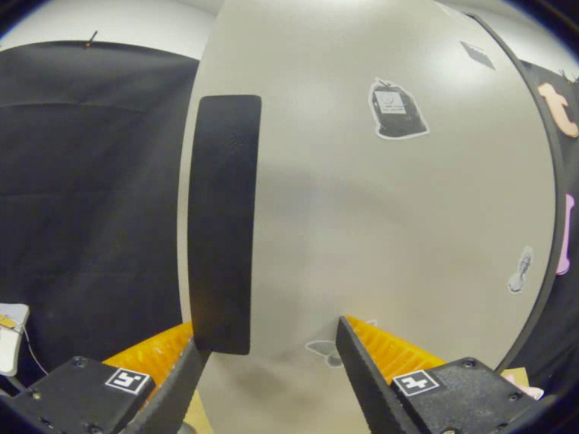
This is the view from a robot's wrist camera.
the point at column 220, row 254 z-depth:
0.11 metres.
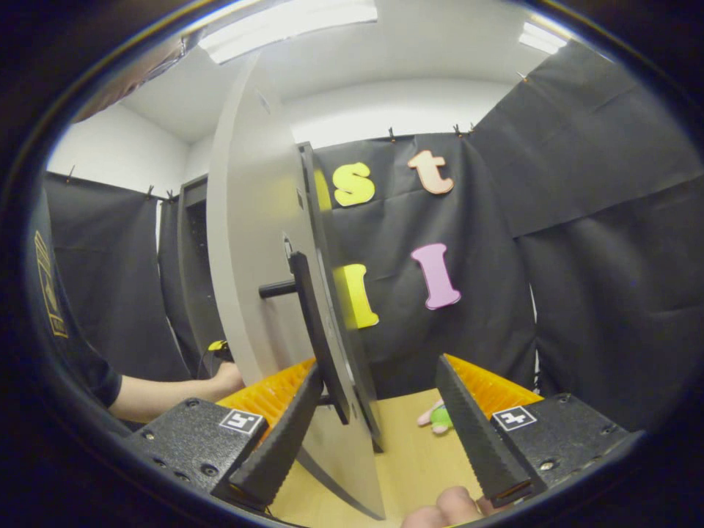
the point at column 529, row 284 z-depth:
0.82 metres.
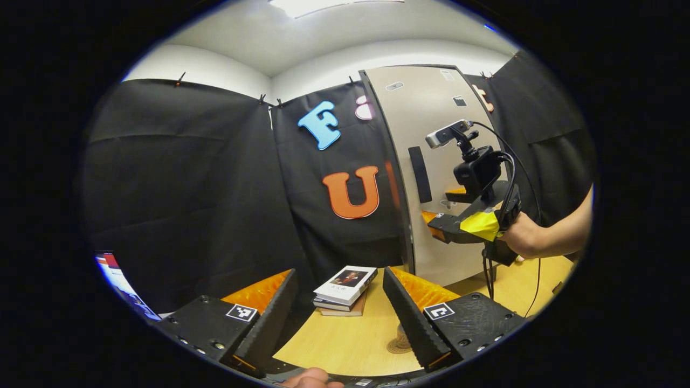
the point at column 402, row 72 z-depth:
0.39 metres.
